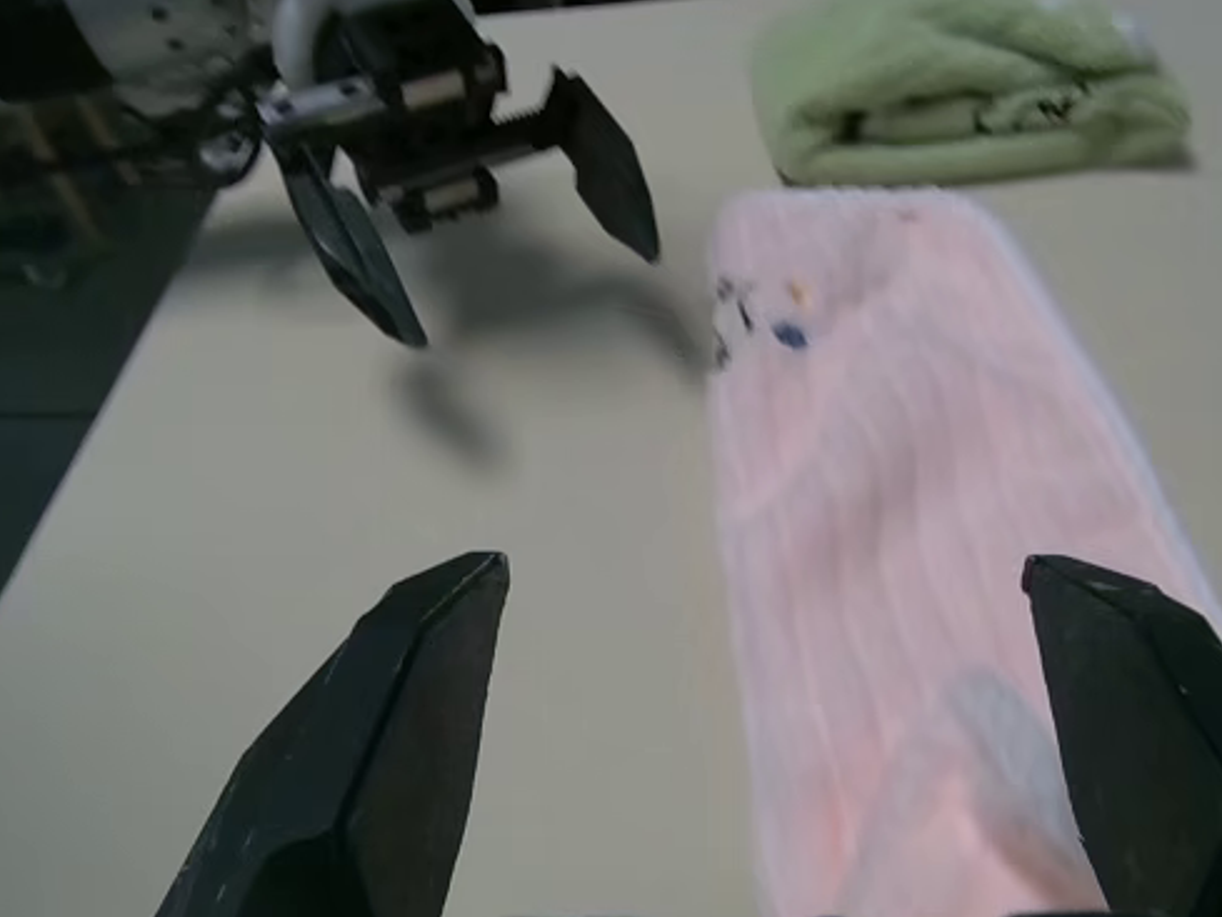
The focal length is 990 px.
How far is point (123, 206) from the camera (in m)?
2.194
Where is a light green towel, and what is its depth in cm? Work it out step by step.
Pixel: (918, 73)
Edges: (753, 76), (1168, 76)
Size in the image = 1168 - 753 = 415 px
Real size ~ 17.4 cm
Depth = focal length * real size / size in the image = 990 * 17.4 / 415 = 41.5 cm
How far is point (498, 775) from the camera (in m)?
0.219
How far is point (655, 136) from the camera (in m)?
0.445
